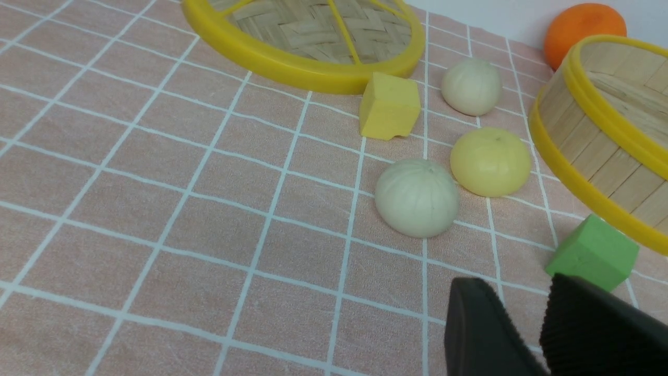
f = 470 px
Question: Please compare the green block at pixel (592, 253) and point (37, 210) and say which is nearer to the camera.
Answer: point (37, 210)

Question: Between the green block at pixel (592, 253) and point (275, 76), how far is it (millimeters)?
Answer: 248

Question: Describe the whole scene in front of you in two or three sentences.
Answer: You are looking down at a brownish-pink surface with a grid of pale lines, like tiles. Toward the top and right are two yellow-rimmed containers that look woven or wooden, with a yellow block, a green block and several rounded whitish, yellow and orange objects around them. Your black gripper shows at the bottom right.

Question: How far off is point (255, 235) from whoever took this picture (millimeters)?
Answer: 262

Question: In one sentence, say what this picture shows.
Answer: A tiled surface holds a few colored blocks and rounded objects beside two yellow-rimmed woven or wooden containers, with your dark gripper at the lower edge.

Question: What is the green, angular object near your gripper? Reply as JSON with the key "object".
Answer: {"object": "block"}

